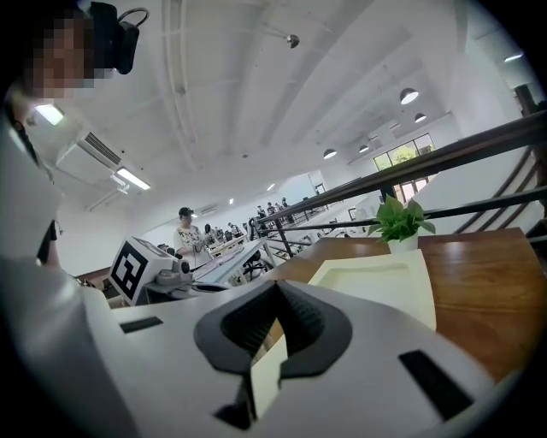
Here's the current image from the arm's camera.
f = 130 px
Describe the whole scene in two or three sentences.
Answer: A wide-angle view looks past a dark gripper into a large, bright white room with a high ceiling and hanging lamps. On the right, a potted green plant and a pale yellow tray sit on a brown wooden table beside a dark railing. On the left are a person close to the camera and a white cube with a black-and-white marker, with more people and desks in the background.
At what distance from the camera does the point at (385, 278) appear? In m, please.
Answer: The distance from the camera to the point at (385, 278) is 0.28 metres.
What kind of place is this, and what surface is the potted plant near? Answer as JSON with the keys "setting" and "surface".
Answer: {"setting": "large indoor room with white walls and ceiling", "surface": "brown wooden table"}
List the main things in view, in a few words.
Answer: Gripper, pale yellow tray, potted plant, wooden table, railing, marker cube, people, ceiling lights.
